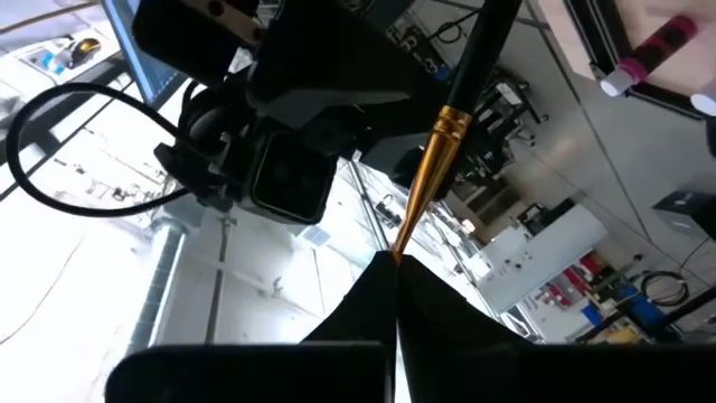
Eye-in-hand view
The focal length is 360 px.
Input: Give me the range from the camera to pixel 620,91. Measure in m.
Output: 0.44 m
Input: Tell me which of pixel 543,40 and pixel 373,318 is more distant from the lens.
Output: pixel 543,40
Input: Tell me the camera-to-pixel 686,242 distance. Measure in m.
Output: 3.33 m
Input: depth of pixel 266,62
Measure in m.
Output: 0.15 m
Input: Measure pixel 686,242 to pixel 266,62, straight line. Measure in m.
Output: 4.43 m
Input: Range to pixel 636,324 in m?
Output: 2.63 m
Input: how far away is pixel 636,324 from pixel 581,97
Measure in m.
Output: 1.83 m
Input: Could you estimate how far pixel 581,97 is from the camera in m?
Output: 3.02 m
